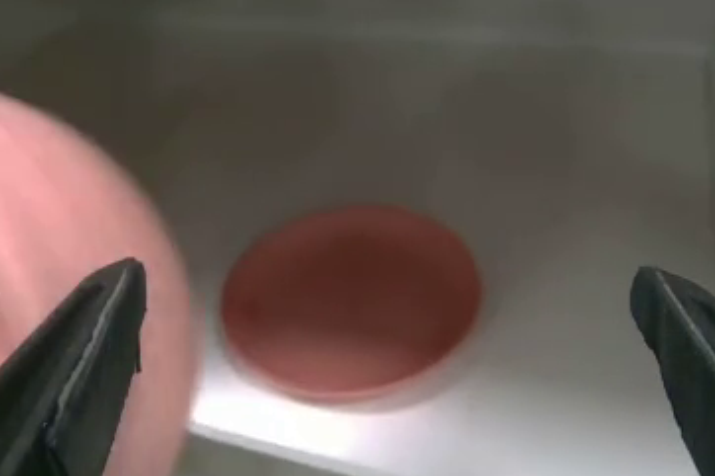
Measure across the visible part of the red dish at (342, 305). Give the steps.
Actual span ~ 17.2 cm
Endpoints: (224, 325), (480, 282)
Apparent span = sqrt((480 - 224)**2 + (325 - 282)**2) = 260 px
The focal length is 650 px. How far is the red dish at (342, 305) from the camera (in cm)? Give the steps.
Distance from the camera = focal length * actual span / apparent span = 650 * 17.2 / 260 = 43.0 cm
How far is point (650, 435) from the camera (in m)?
0.369
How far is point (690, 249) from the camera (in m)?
0.468
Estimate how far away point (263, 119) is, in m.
0.645
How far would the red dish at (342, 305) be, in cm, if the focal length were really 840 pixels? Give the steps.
Distance from the camera = focal length * actual span / apparent span = 840 * 17.2 / 260 = 55.6 cm
